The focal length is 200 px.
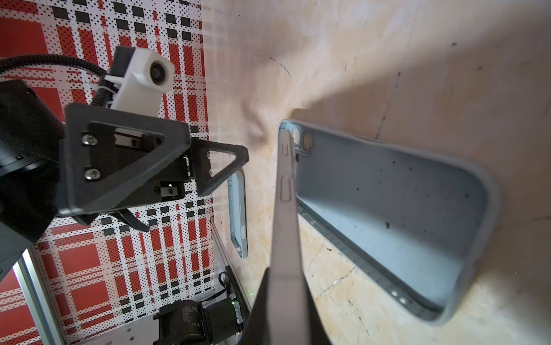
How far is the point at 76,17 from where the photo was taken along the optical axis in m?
0.423

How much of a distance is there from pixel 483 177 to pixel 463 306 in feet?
0.176

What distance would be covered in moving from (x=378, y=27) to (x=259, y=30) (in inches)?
6.21

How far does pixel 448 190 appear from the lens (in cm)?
8.4

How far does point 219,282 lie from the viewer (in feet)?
1.694

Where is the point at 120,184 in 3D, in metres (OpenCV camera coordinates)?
(-0.098, 0.007, 0.127)

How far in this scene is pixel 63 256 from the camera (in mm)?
523

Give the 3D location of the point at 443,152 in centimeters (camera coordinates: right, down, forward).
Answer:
(7.2, -0.8, 8.4)

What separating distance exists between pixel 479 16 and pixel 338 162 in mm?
89

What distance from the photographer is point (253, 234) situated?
0.319 meters

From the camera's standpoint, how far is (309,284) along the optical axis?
190mm

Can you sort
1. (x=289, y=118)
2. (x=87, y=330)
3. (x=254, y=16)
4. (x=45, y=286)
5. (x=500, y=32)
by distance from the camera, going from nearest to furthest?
(x=500, y=32), (x=289, y=118), (x=254, y=16), (x=45, y=286), (x=87, y=330)

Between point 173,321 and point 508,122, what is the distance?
455 mm

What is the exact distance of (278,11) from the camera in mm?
182

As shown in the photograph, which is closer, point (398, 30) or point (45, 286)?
point (398, 30)

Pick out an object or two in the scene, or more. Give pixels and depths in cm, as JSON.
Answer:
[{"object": "open grey case", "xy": [391, 208], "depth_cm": 10.8}]

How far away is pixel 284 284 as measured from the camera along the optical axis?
6.6 centimetres

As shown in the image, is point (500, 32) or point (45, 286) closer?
point (500, 32)
